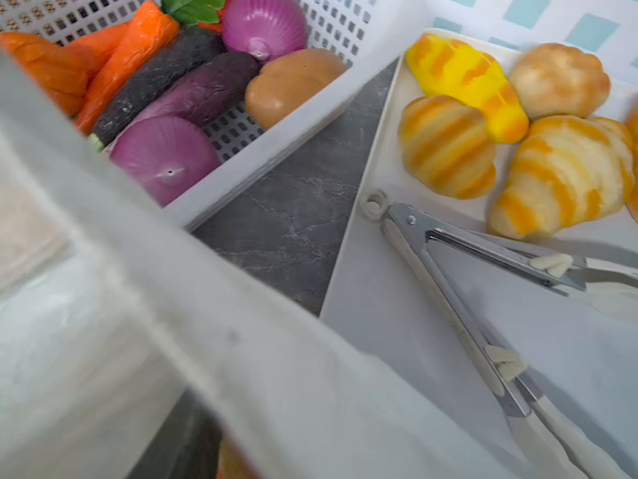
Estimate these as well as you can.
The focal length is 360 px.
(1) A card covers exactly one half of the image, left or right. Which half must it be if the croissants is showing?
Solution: left
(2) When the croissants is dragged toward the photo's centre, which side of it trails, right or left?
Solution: right
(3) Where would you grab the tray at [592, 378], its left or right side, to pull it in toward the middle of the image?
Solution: left
